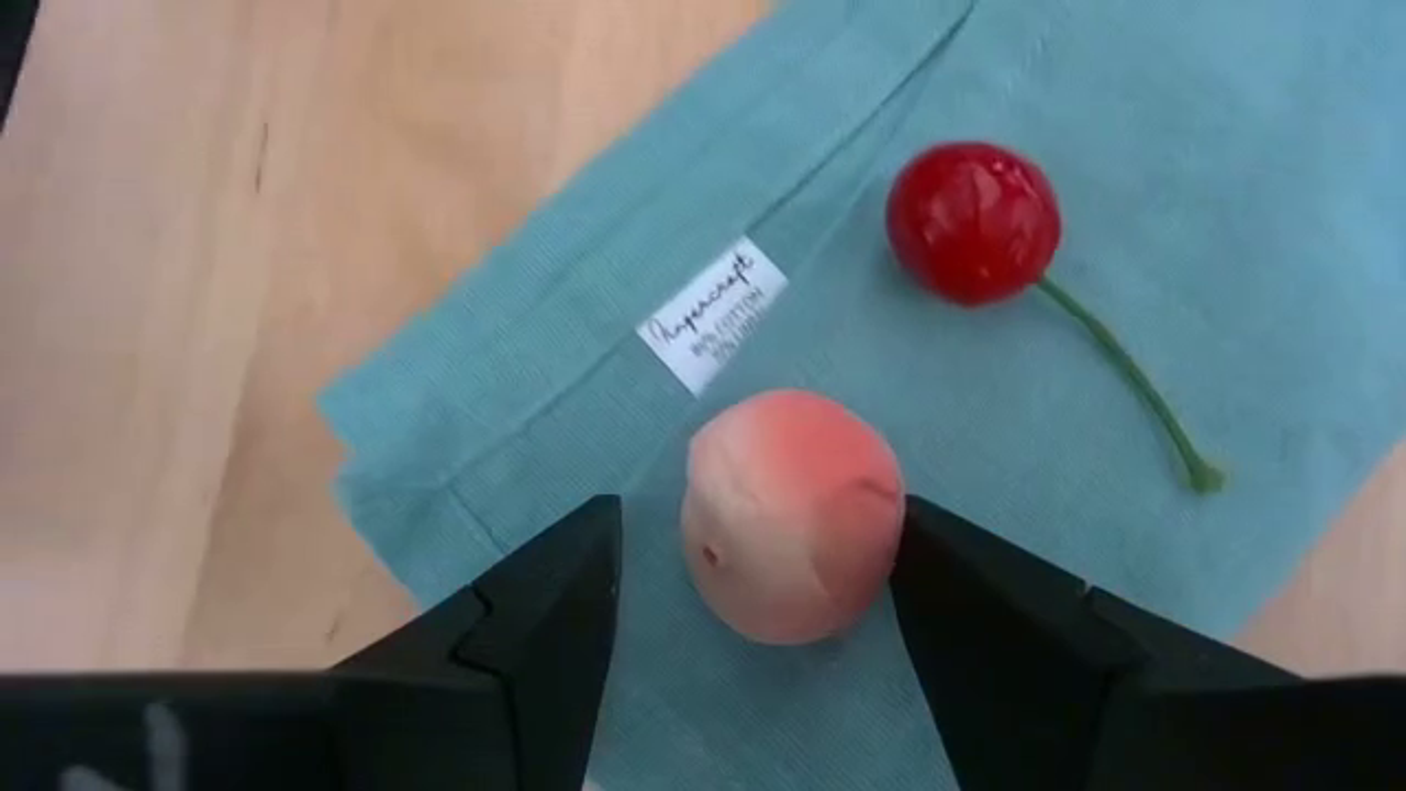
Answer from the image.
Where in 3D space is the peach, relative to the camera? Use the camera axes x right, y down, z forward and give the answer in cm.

1.2, 1.8, 9.2

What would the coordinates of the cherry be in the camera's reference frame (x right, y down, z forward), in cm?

4.0, -2.5, 10.2

